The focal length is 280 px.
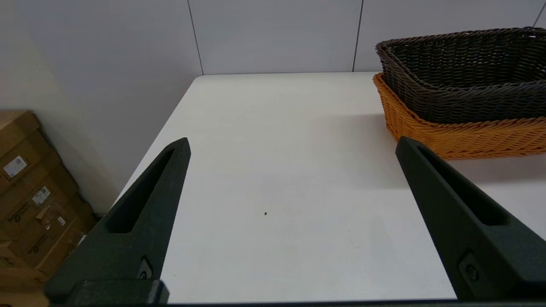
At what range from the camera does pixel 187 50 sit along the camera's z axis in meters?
0.660

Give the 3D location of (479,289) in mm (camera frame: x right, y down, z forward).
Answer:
(54, 35, 73)

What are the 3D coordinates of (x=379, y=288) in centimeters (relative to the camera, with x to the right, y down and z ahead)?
(10.7, 13.8, 28.7)

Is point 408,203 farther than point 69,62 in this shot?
No

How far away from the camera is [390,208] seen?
37.0cm

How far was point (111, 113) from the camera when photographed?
759 millimetres

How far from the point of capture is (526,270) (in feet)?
0.204

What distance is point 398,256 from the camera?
1.033ft

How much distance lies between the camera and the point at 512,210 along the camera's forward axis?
0.361 m

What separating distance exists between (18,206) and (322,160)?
82.2 cm

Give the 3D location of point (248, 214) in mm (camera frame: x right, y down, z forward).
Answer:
(-38, 76, 366)

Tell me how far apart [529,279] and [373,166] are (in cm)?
38.7

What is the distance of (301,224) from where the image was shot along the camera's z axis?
0.352 meters

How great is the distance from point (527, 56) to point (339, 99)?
0.340m

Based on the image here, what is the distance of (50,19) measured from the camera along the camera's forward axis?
1.986 ft

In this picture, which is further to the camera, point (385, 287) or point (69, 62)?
point (69, 62)

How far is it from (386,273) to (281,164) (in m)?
0.215

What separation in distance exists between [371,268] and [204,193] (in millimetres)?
240

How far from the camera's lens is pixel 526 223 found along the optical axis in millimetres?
347

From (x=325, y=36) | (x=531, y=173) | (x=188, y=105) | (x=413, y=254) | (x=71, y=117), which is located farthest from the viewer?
(x=71, y=117)

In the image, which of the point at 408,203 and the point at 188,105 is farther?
the point at 188,105

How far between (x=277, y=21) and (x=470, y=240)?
64.8 centimetres

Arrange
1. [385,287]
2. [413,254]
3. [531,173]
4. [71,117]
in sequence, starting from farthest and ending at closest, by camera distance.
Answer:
[71,117]
[531,173]
[413,254]
[385,287]
